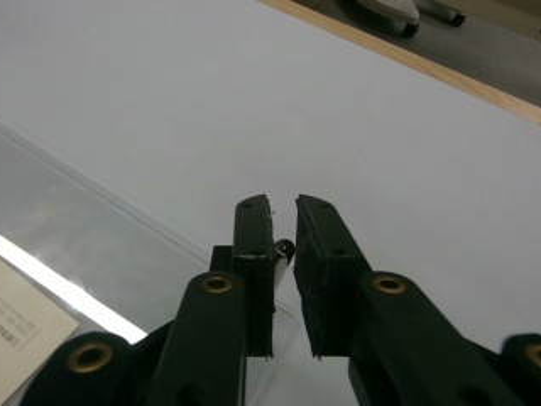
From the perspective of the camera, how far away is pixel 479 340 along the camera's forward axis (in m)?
0.169

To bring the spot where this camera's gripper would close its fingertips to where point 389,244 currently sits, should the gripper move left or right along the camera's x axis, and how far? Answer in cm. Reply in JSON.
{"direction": "right", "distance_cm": 5.8}

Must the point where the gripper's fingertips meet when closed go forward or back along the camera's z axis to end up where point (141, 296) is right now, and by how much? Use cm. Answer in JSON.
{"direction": "forward", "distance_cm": 3.9}

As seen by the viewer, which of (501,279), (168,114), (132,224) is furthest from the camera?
(168,114)

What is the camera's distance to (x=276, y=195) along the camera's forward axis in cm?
19.8

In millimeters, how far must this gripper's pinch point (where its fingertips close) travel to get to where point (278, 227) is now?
73

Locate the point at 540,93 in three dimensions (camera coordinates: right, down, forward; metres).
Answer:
(1.085, -0.440, 1.528)

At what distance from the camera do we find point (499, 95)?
33.5 centimetres

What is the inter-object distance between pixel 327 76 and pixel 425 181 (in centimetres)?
10.6

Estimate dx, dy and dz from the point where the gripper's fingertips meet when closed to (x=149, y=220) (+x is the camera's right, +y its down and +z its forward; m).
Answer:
(-0.061, 0.002, 0.061)

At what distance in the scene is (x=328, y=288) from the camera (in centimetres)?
7.8

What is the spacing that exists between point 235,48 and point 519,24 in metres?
1.173

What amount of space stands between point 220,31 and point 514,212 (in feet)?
0.782

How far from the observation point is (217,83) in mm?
245

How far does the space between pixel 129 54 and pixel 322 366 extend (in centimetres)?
22.7

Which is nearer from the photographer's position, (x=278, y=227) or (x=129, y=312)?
(x=129, y=312)

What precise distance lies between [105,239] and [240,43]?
0.188m

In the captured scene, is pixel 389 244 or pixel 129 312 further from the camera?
pixel 389 244

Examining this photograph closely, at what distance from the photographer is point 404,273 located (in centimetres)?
18.3

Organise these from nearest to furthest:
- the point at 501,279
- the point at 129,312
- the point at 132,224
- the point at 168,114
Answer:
the point at 129,312
the point at 132,224
the point at 501,279
the point at 168,114

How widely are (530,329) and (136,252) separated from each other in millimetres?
187

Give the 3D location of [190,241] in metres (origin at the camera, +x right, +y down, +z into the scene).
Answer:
(-0.038, 0.018, 0.172)

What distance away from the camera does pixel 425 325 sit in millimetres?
61

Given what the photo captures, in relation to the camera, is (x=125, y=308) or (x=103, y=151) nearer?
(x=125, y=308)

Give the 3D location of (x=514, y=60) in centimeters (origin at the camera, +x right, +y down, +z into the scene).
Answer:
(107.2, -62.9, 166.0)

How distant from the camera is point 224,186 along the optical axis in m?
0.195

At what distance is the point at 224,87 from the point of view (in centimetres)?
24.4
